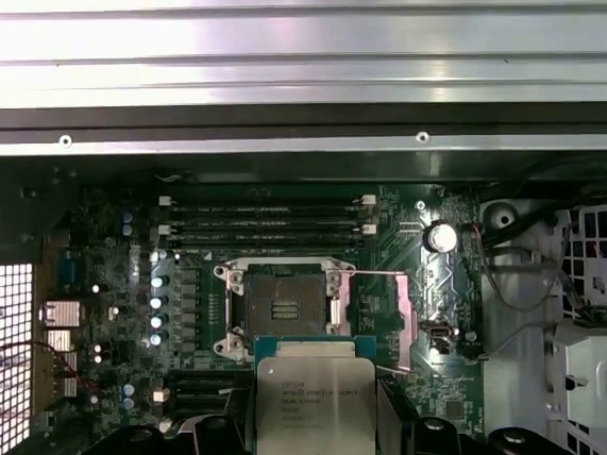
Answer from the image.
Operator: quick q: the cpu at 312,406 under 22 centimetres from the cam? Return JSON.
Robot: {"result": true}
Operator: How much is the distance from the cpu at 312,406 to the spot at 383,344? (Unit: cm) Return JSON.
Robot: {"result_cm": 17.0}
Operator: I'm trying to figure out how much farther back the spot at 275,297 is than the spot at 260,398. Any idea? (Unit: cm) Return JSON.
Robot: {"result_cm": 15.6}
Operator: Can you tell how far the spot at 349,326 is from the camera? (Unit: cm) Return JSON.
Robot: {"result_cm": 29.3}
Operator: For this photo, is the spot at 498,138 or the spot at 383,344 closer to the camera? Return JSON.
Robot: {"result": "spot at 498,138"}
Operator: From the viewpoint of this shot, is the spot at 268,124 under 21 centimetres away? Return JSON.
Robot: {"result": true}
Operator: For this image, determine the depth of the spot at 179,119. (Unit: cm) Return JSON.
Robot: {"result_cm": 15.9}
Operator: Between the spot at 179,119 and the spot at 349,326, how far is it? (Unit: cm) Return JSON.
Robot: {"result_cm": 19.1}
